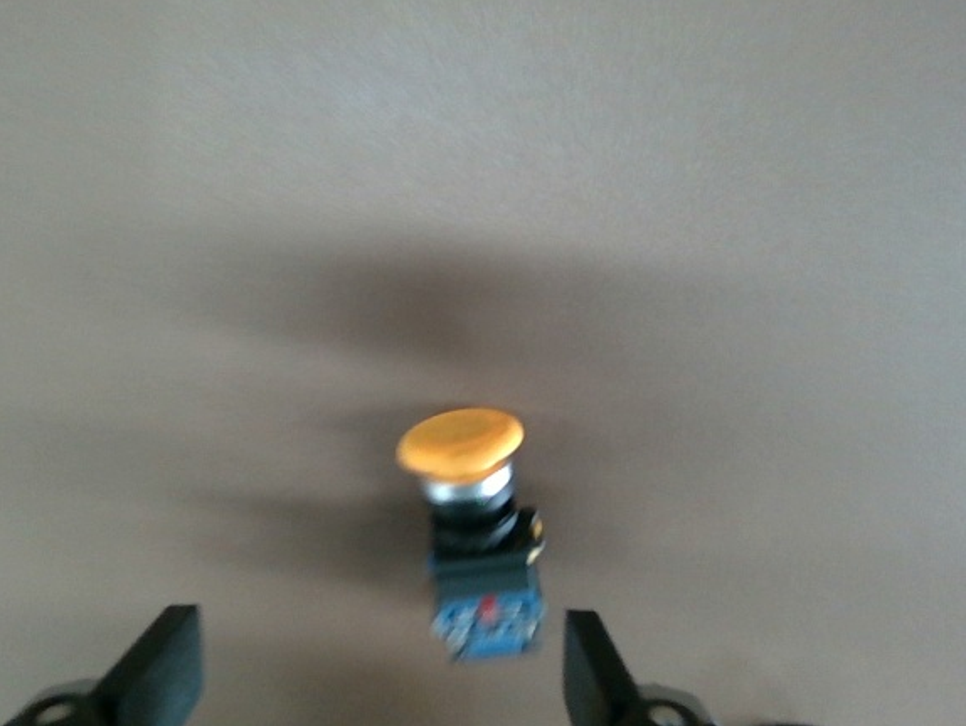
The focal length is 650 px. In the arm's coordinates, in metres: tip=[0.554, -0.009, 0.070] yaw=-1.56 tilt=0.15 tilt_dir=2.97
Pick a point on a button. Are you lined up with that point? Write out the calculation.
Button: at (470, 524)
Where the gripper would land: (404, 506)
Gap right in the image: about 0.022 m
Gap up in the image: about 0.005 m, after correcting for the viewing angle (in raw pixels, the point is below the landing spot)
Image right, in the arm's axes = (cos(yaw), sin(yaw)) = (cos(-1.56), sin(-1.56)) = (0.011, -1.000)
Image up, in the arm's axes = (-sin(yaw), cos(yaw)) = (1.000, 0.011)
Move = gap right * image right + gap up * image up = 0.022 * (0.011, -1.000) + 0.005 * (1.000, 0.011) = (0.005, -0.022) m
New position = tip + move = (0.554, -0.009) + (0.005, -0.022) = (0.559, -0.031) m
Distance to move = sqrt(0.005^2 + (-0.022)^2) = 0.023 m
Lined up (within 0.02 m)? 0.023 >= 0.02, so no
